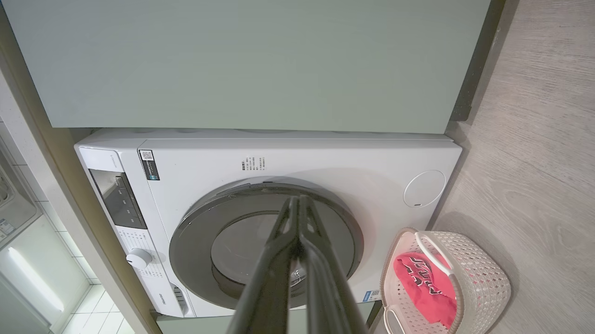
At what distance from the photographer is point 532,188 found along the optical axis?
1.346ft

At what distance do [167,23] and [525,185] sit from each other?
69.9 cm

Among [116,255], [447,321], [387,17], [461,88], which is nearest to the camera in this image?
[387,17]

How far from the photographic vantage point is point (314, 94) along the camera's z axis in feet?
1.433

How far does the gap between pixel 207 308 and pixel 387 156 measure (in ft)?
2.354

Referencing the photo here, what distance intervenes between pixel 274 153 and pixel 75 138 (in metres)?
0.420

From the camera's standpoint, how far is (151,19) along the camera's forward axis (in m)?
0.344

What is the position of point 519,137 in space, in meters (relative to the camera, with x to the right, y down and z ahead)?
(0.437, -0.096, 0.433)

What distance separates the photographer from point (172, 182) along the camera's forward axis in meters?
0.481

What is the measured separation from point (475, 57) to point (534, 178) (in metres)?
0.263

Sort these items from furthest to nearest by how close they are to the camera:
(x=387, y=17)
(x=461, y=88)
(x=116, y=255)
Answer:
(x=116, y=255)
(x=461, y=88)
(x=387, y=17)

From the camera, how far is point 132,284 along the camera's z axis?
0.695 m

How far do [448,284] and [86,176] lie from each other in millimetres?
873

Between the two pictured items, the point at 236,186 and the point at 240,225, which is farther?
the point at 240,225

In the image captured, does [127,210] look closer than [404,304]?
Yes

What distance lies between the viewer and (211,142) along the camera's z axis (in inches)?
18.05

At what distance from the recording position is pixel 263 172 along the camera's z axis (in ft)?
1.617

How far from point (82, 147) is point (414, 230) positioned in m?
0.733

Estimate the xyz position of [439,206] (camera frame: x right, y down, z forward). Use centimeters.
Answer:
(39.8, 5.9, 63.7)

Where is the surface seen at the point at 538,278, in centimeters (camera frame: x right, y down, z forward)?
(44.4, 17.1, 39.7)

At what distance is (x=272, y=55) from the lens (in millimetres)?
394

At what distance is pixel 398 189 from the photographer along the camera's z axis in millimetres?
567
